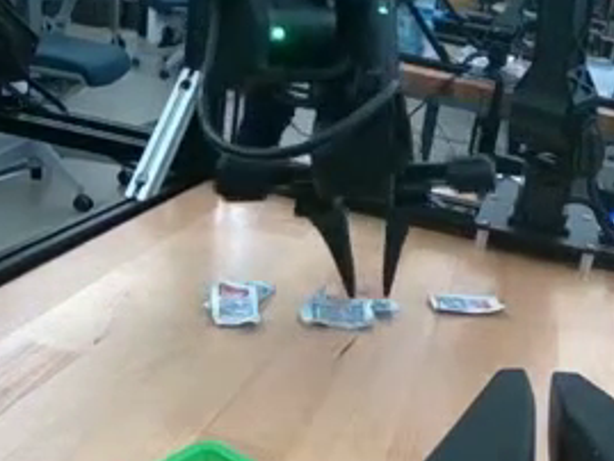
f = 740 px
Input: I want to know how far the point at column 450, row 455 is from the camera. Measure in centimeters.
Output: 7.5
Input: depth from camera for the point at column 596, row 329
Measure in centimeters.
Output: 60.4
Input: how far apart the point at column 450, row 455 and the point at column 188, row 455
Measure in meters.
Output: 0.226
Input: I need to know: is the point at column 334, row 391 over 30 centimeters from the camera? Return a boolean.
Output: true
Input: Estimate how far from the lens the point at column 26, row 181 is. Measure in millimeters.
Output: 3081
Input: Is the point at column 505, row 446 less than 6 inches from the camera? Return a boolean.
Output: true
